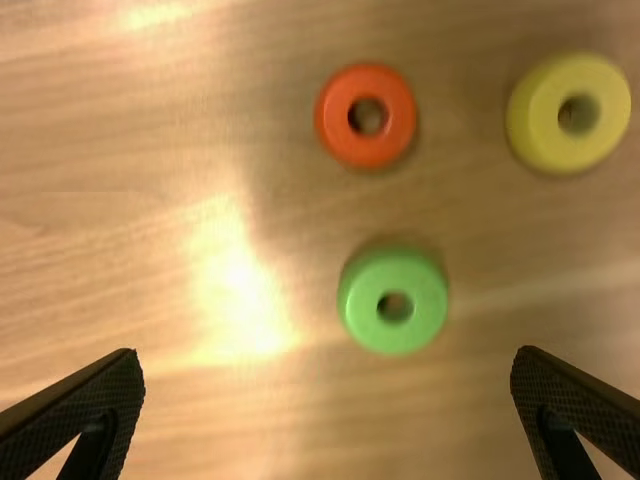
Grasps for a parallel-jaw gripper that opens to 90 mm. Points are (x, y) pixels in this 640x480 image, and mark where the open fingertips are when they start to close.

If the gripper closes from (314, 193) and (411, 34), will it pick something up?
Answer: Yes

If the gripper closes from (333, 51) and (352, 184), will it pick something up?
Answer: Yes

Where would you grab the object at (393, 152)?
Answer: [[328, 49], [392, 184]]

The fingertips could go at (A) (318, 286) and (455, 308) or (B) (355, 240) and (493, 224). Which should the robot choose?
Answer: A

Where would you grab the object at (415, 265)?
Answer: [[321, 323], [458, 264]]

